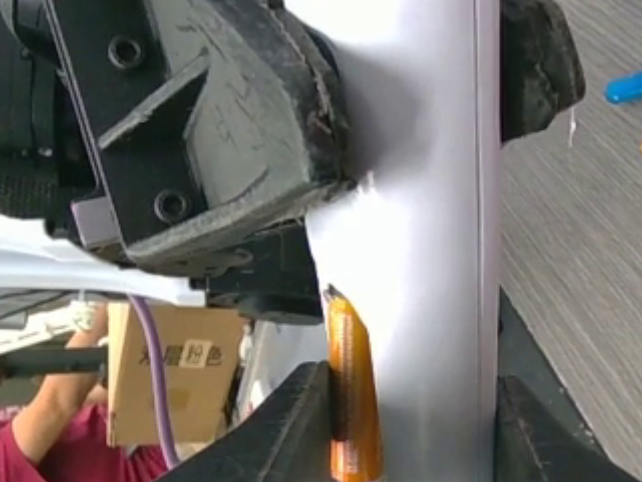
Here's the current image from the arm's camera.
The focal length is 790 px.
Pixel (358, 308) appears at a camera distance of 4.8 in.
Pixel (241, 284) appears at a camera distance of 16.7 in.
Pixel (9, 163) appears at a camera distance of 9.4 in.
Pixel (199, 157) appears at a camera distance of 5.6 in.
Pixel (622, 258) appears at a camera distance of 13.0 in.
